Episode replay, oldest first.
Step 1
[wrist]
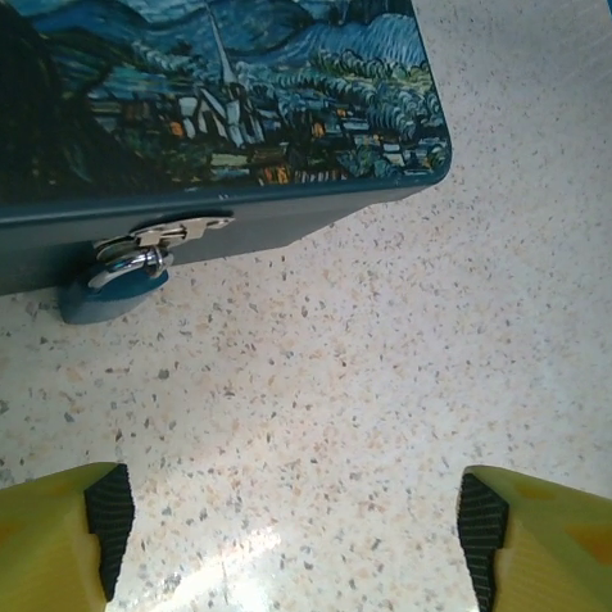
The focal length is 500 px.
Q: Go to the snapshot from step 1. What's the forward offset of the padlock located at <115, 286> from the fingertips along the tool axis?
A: around 4.7 cm
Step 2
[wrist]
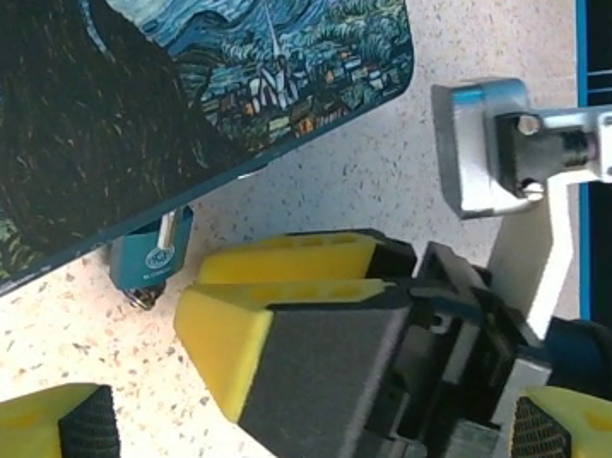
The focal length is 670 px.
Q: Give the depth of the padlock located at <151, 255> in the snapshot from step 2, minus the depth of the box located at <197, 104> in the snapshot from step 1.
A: 11.4 cm
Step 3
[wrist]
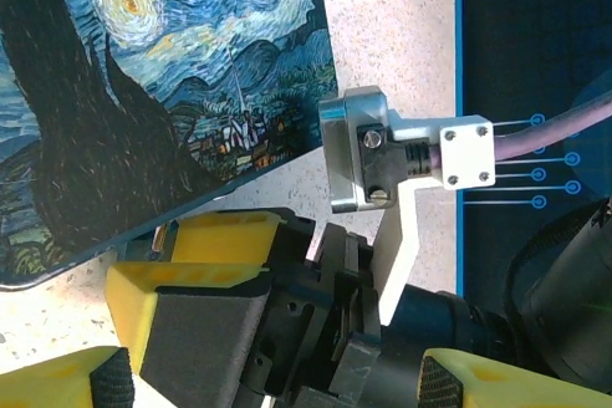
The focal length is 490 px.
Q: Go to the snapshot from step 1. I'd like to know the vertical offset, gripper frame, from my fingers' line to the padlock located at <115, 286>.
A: 2.0 cm up
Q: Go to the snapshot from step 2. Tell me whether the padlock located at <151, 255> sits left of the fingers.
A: yes
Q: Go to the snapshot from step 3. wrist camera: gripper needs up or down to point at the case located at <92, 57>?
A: up
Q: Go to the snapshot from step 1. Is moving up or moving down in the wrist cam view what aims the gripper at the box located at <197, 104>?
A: up
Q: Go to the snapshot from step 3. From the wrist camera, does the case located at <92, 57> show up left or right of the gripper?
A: left
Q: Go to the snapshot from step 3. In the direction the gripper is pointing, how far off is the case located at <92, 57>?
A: around 5.5 cm
